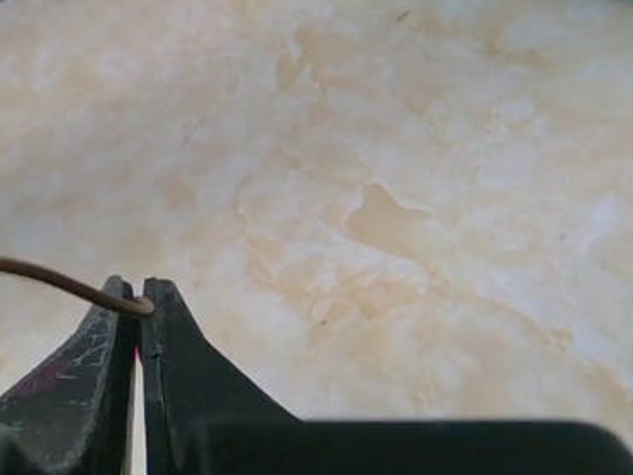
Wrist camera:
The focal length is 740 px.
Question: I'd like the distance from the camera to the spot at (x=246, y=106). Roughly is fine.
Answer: 0.37 metres.

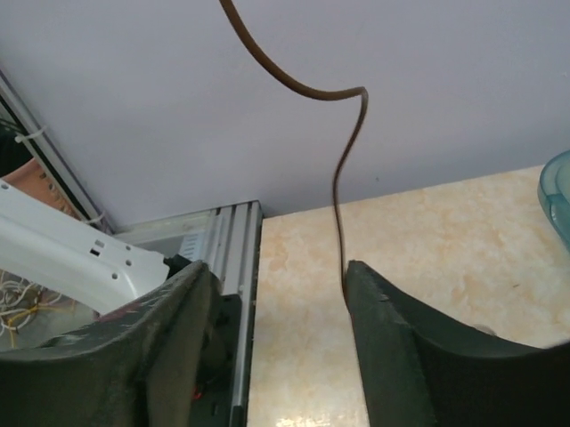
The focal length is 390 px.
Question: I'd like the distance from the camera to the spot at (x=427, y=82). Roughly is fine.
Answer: 0.56 metres.

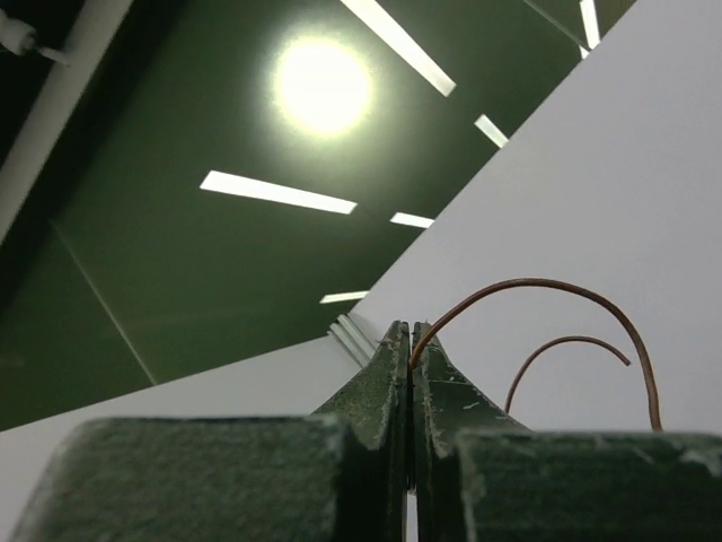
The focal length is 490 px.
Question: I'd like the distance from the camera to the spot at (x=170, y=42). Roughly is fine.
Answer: 1.47 metres.

